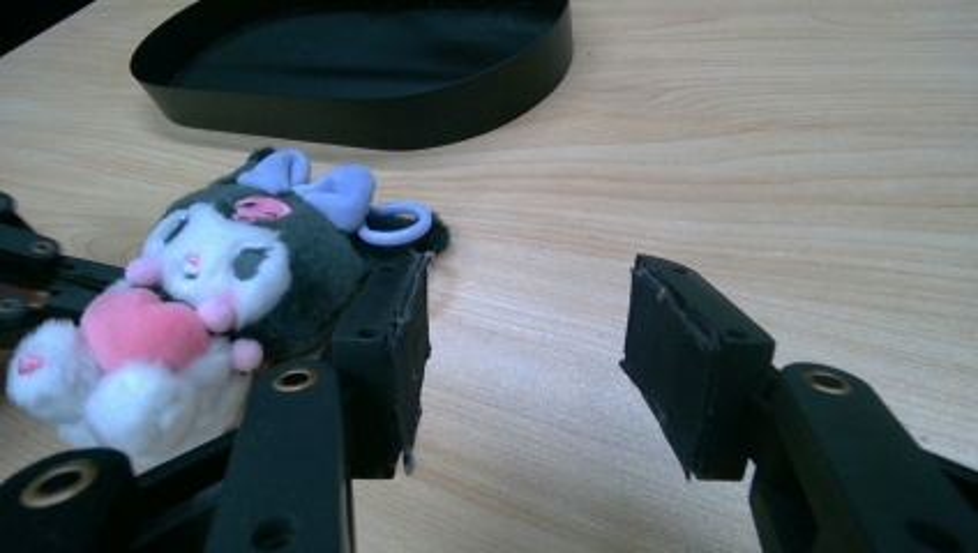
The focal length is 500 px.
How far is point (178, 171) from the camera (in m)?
0.281
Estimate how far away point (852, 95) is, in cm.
21.0
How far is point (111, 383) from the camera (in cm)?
12.5
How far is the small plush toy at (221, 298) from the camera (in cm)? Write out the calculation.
Real size ≈ 12.1 cm
Opposite edges: (62, 434), (370, 173)
Size in pixels = √((370 − 62)² + (434 − 173)²) = 404 px
Distance from the camera = focal length × real size / size in pixels = 500 × 12.1 / 404 = 15.0 cm
